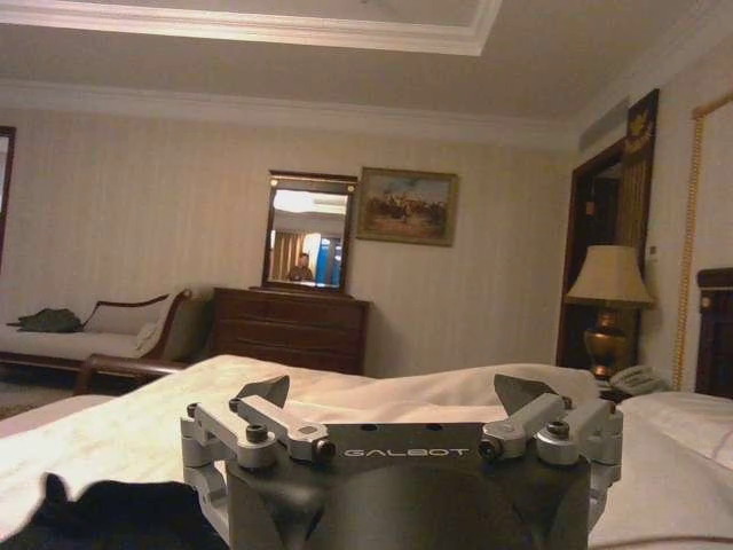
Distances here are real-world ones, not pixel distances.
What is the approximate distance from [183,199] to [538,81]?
9.350ft

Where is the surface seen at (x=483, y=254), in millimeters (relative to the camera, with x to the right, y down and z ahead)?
(943, -204, 3638)

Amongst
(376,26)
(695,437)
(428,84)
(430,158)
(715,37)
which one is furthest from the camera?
(430,158)

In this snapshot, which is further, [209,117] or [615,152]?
[209,117]

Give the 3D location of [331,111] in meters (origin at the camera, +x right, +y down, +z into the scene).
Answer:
(-0.290, -1.386, 3.707)

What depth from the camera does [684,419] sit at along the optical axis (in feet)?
4.64

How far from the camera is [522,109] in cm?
345.5

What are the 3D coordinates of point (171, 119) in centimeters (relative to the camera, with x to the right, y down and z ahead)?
(-163.3, -134.0, 375.1)

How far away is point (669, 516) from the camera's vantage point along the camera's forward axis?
0.34m

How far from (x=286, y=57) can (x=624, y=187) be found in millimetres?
2297

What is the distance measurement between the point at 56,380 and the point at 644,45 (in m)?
4.53

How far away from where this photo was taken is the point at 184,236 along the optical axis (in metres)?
3.73

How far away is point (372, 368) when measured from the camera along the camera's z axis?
3.66m

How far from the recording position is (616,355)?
7.610 ft

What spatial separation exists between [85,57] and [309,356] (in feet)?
8.85

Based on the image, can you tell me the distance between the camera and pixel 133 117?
3.76 m

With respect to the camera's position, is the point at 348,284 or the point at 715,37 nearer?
the point at 715,37

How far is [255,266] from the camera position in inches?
145.75

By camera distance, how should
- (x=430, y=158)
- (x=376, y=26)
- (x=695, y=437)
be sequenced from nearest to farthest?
(x=695, y=437) < (x=376, y=26) < (x=430, y=158)

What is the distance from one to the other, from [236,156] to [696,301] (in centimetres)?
328.4

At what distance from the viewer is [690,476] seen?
0.39 metres

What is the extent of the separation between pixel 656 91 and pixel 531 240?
1.38m

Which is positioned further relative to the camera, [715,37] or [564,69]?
[564,69]
